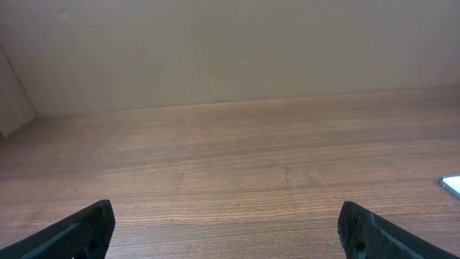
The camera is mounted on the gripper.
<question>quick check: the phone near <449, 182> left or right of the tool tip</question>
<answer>right</answer>
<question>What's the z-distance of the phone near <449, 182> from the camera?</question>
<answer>0.310 m</answer>
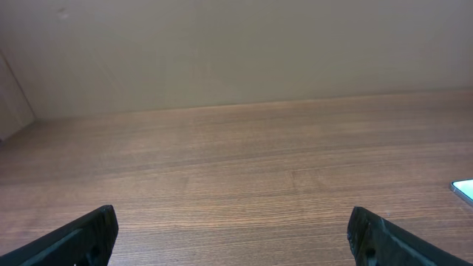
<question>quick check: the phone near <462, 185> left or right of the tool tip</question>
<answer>right</answer>
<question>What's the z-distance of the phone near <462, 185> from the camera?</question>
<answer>0.312 m</answer>
